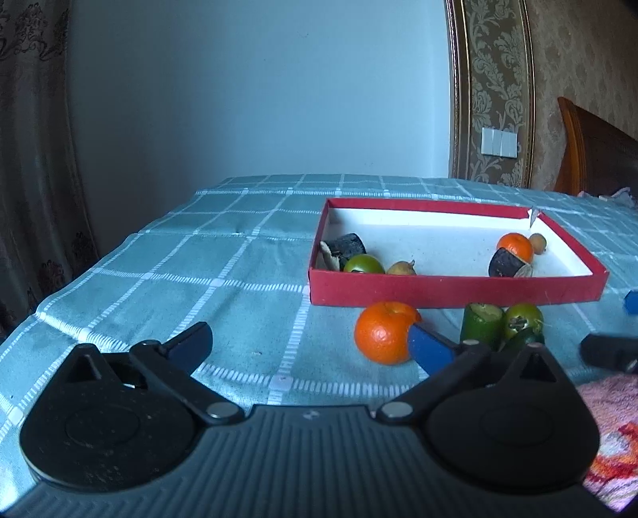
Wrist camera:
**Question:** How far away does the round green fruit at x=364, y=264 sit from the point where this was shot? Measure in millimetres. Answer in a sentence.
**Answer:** The image puts the round green fruit at x=364, y=264 at a depth of 237 millimetres.

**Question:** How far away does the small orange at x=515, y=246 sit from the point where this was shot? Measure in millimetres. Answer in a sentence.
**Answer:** The image puts the small orange at x=515, y=246 at a depth of 254 millimetres.

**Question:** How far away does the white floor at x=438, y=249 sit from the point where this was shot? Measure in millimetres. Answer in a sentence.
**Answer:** The image puts the white floor at x=438, y=249 at a depth of 317 millimetres.

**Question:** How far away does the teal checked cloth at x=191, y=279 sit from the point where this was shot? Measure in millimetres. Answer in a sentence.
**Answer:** The image puts the teal checked cloth at x=191, y=279 at a depth of 284 millimetres.

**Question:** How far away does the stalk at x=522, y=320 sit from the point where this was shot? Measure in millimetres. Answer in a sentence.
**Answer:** The image puts the stalk at x=522, y=320 at a depth of 163 millimetres.

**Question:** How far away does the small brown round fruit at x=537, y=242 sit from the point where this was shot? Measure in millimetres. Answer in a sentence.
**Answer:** The image puts the small brown round fruit at x=537, y=242 at a depth of 288 millimetres.

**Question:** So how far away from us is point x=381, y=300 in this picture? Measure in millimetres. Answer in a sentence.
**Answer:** The camera is separated from point x=381, y=300 by 227 millimetres.

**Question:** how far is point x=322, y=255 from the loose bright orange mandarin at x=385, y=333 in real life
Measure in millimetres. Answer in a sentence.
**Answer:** As the crow flies, the loose bright orange mandarin at x=385, y=333 to point x=322, y=255 is 119 millimetres.

